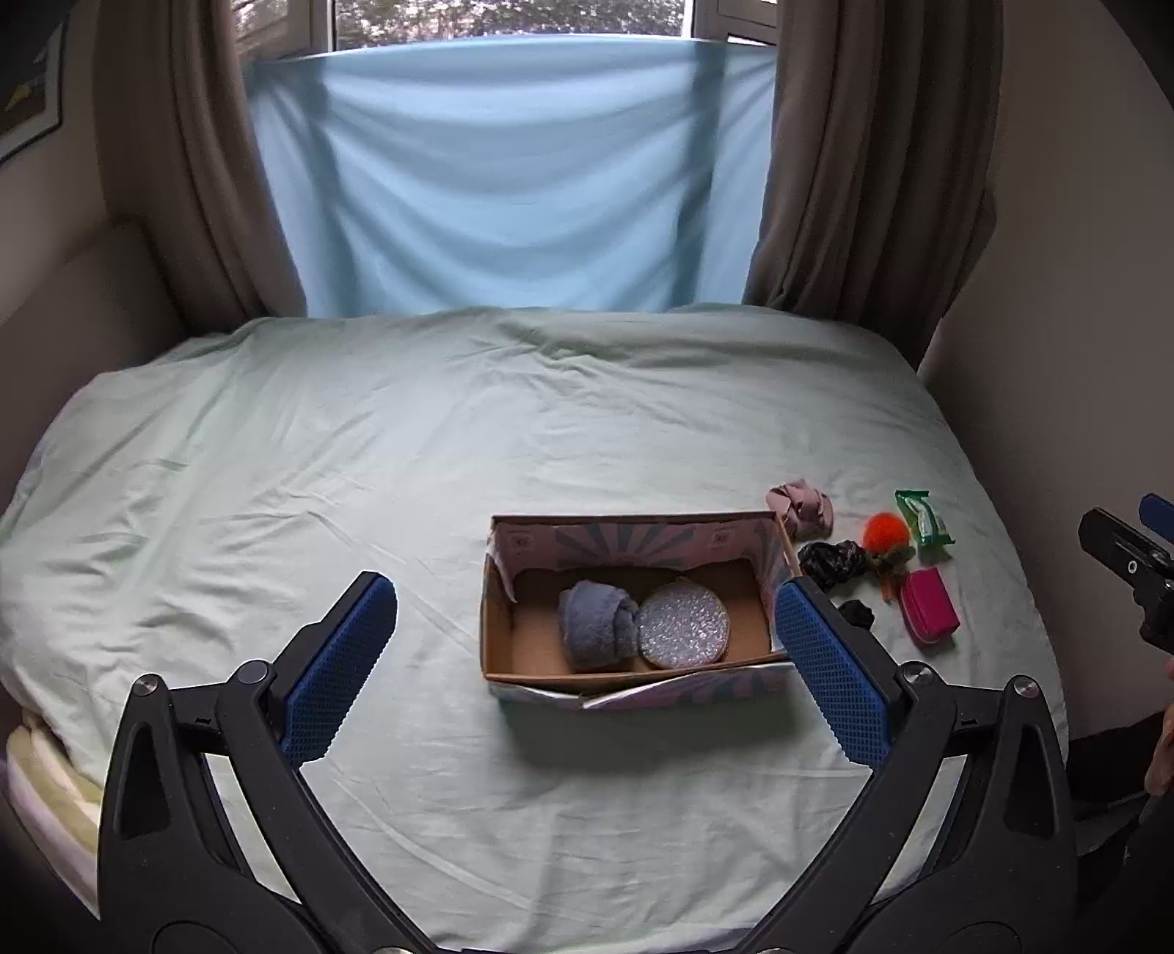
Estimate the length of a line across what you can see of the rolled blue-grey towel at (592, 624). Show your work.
Actual size ≈ 7.2 cm
Opposite edges: (559, 628), (634, 620)
Size in pixels = √((634 - 559)² + (628 - 620)²) = 75 px
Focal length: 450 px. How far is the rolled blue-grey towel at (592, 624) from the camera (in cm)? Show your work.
Distance from the camera = focal length · actual size / size in pixels = 450 · 7.2 / 75 = 43.2 cm
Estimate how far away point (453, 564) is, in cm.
51.0
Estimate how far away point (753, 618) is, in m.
0.467
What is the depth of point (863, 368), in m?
0.776
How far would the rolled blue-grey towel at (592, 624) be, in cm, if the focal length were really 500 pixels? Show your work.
Distance from the camera = focal length · actual size / size in pixels = 500 · 7.2 / 75 = 48.0 cm
